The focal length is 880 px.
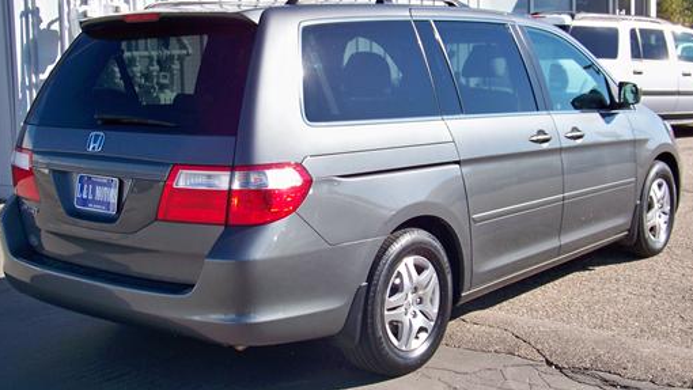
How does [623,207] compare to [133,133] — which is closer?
[133,133]

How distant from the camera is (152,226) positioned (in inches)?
150

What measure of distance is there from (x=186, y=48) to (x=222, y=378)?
170 cm

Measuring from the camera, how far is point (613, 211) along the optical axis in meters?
5.93

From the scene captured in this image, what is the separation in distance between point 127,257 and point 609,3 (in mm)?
16792

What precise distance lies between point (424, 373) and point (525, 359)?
0.57m

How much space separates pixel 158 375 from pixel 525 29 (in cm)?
300

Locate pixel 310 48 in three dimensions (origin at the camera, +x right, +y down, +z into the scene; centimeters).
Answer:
(-17, -68, 405)

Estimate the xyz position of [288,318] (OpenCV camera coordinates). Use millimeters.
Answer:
(-249, 533, 3779)

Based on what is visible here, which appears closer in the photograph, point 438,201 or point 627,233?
point 438,201

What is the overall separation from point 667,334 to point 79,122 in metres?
3.35

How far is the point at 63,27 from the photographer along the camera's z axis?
28.2 feet

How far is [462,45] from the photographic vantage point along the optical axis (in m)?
5.00

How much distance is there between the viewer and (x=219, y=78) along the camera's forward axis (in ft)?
12.6

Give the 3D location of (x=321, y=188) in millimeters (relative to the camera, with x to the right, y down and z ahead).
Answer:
(-109, -29, 3814)

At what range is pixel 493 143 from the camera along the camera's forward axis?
4.79 meters

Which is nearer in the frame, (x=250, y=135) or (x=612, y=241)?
(x=250, y=135)

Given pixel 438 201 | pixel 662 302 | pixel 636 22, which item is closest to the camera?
pixel 438 201

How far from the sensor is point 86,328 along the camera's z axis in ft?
17.7

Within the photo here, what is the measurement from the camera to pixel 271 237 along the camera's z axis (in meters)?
3.66

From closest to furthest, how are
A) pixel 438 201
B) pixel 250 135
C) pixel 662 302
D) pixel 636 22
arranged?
pixel 250 135 < pixel 438 201 < pixel 662 302 < pixel 636 22

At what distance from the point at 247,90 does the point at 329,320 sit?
42.5 inches

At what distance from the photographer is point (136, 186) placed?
3.84m
